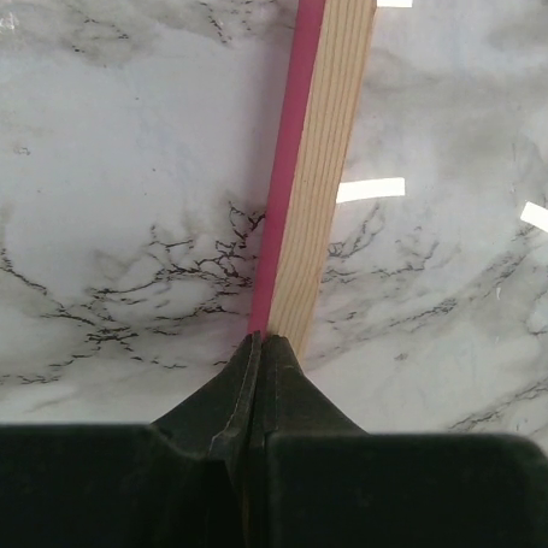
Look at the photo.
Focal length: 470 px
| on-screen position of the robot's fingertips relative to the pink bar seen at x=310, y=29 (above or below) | below |
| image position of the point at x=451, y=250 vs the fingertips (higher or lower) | higher |
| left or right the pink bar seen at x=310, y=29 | right |
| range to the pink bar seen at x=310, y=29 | 0.13 meters |
